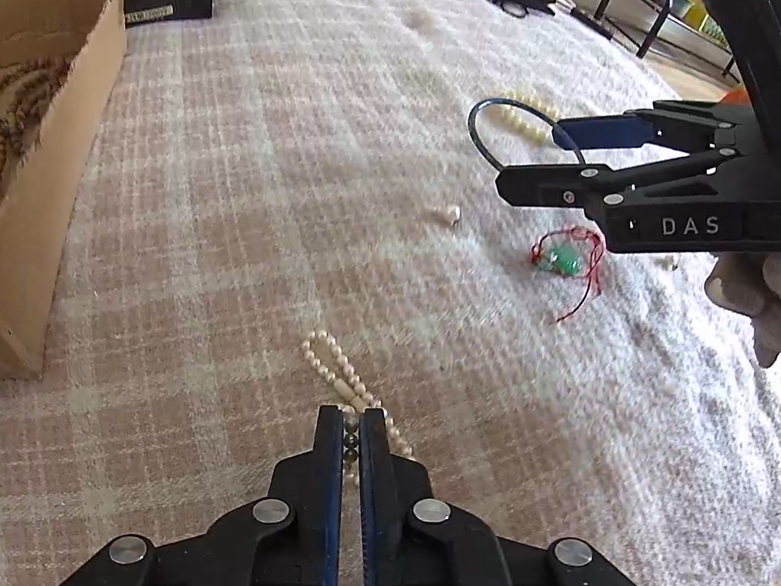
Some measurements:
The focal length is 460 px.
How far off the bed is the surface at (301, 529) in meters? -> 0.07 meters
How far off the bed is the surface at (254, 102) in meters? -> 0.00 meters
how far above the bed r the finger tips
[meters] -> 0.03 meters
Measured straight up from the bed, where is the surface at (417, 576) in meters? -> 0.08 meters
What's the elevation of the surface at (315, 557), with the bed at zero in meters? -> 0.08 meters
